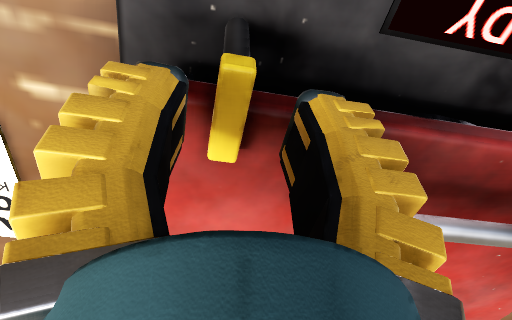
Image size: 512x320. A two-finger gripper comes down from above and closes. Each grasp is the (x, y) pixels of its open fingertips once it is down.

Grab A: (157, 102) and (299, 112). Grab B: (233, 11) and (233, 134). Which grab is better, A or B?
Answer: A

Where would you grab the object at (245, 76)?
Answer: [[187, 99], [270, 112]]

